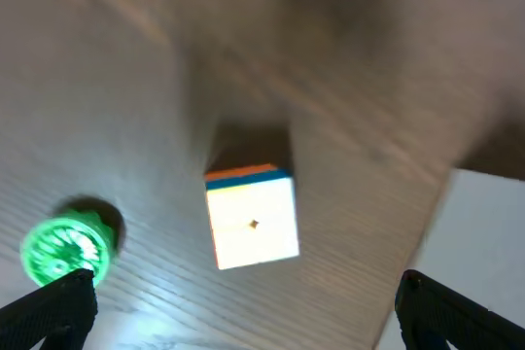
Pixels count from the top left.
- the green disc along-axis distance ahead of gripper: 84mm
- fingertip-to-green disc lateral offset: left: 107mm
